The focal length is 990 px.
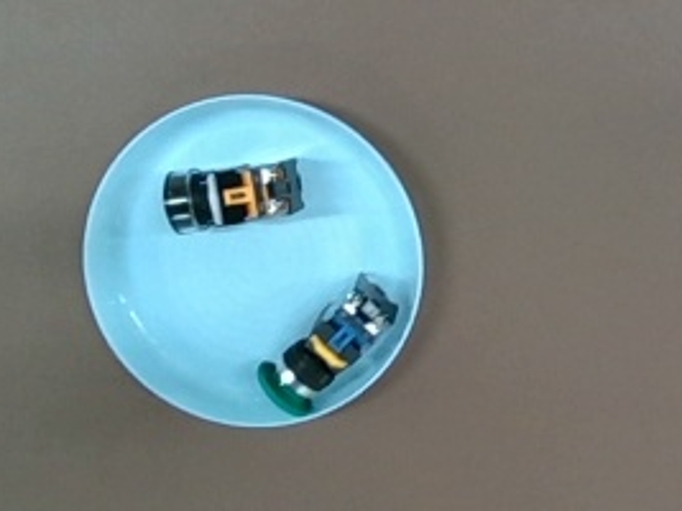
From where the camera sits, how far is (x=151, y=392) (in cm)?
60.5

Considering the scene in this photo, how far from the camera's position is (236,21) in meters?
0.555

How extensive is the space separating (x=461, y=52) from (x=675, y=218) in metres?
0.151

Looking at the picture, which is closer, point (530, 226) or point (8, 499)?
point (530, 226)

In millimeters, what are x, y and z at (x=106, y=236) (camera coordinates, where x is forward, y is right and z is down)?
(584, -128, -12)

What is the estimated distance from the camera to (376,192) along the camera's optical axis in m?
0.557

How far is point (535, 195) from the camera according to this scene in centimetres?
54.4

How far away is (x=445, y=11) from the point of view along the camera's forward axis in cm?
53.3

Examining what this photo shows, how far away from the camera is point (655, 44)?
516 millimetres

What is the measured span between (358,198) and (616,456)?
0.689ft

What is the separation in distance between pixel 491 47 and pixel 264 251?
17.2 cm

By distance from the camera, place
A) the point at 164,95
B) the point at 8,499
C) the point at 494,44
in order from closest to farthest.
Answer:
the point at 494,44
the point at 164,95
the point at 8,499

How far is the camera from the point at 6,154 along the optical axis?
1.948ft

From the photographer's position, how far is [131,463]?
0.617 metres

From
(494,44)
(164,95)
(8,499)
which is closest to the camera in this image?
(494,44)

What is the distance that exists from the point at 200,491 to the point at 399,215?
20.4cm

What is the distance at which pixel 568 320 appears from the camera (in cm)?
55.5

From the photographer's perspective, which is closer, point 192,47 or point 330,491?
point 192,47

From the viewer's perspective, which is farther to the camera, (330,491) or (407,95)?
(330,491)

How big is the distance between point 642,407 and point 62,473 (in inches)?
13.37

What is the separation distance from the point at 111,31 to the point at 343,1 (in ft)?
0.427

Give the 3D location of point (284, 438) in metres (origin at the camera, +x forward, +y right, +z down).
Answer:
(0.598, -0.030, 0.105)

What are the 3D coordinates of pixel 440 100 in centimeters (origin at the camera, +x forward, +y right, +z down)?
(54.3, 5.5, -8.5)
